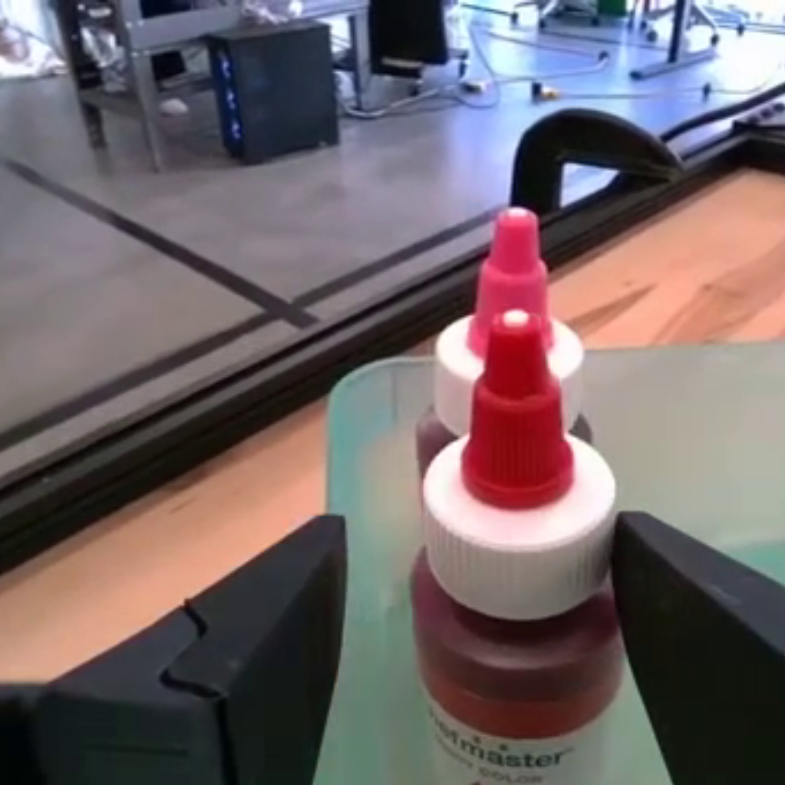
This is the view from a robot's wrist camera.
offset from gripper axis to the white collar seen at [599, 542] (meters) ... right: 0.015 and up: 0.005
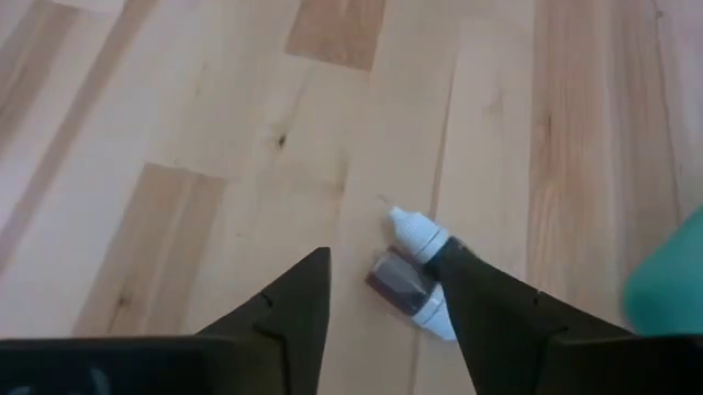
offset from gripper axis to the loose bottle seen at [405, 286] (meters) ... right: 0.011 and down: 0.026
